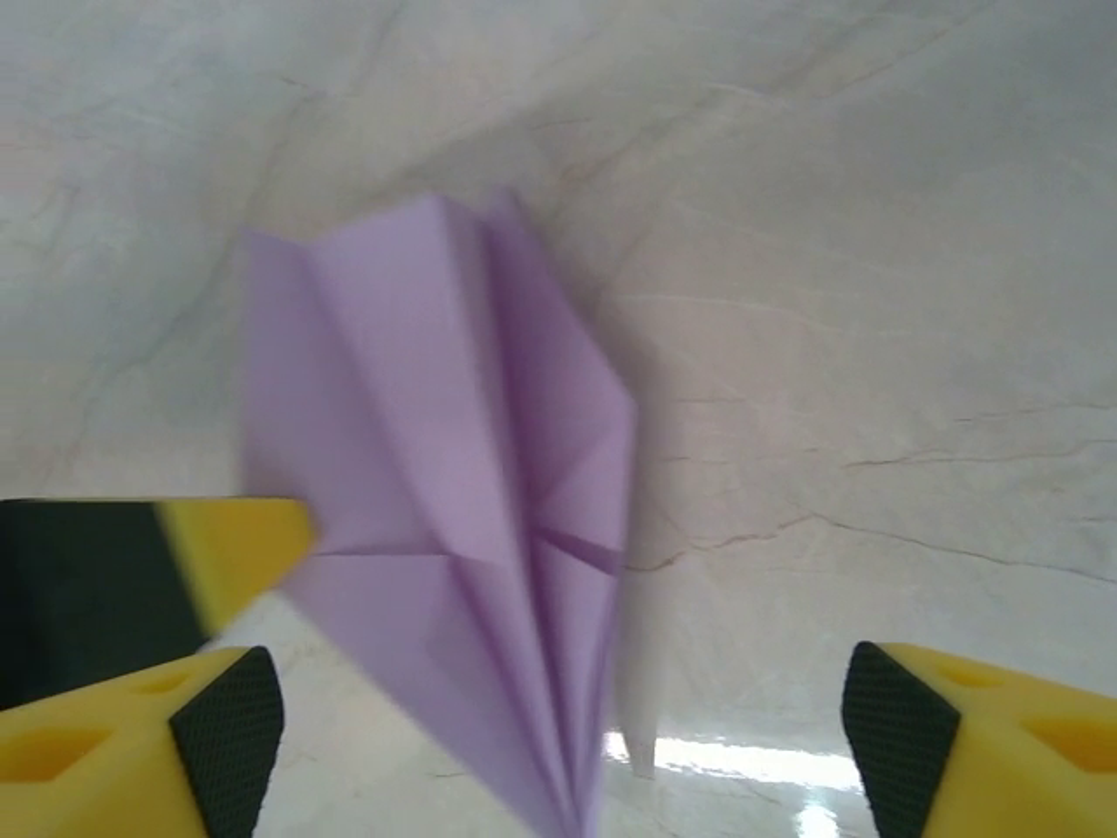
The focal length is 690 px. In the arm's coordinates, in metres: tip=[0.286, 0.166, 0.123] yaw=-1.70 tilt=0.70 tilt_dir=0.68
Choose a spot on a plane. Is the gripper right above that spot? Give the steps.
Plane: at (456, 578)
Where the gripper would land: (775, 543)
Gap right in the image ≈ -0.076 m
Gap up in the image ≈ -0.009 m
Image right, in the arm's axes = (cos(yaw), sin(yaw)) = (cos(-1.70), sin(-1.70)) = (-0.129, -0.992)
Image up, in the arm's axes = (-sin(yaw), cos(yaw)) = (0.992, -0.129)
Move = gap right × image right + gap up × image up = -0.076 × (-0.129, -0.992) + (-0.009) × (0.992, -0.129) = (0.001, 0.077) m
Target = tip + move = (0.286, 0.166) + (0.001, 0.077) = (0.287, 0.243) m
Length of the move = √(0.001² + 0.077²) = 0.077 m
Lined up (within 0.02 m)? 0.077 ≥ 0.02, so no
